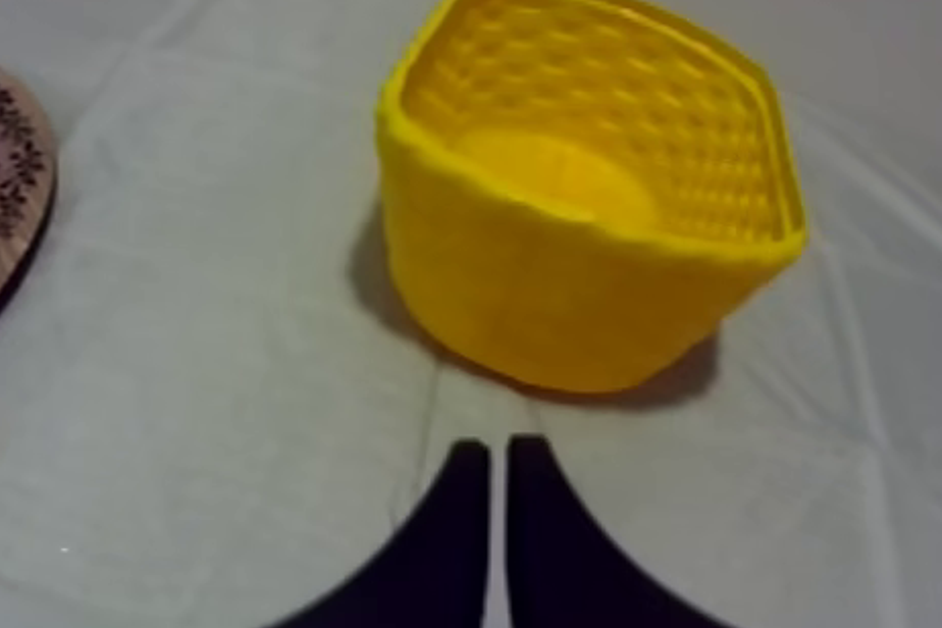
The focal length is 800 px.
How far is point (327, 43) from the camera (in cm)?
49.8
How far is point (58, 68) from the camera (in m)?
0.410
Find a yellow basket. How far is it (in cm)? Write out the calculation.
Pixel: (596, 253)
Endpoints: (379, 105), (773, 273)
Size in the image = sqrt((773 - 379)**2 + (273 - 105)**2) = 428 px
Physical size ~ 15.9 cm
Depth = focal length * physical size / size in the image = 800 * 15.9 / 428 = 29.7 cm
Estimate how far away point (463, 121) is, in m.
0.447
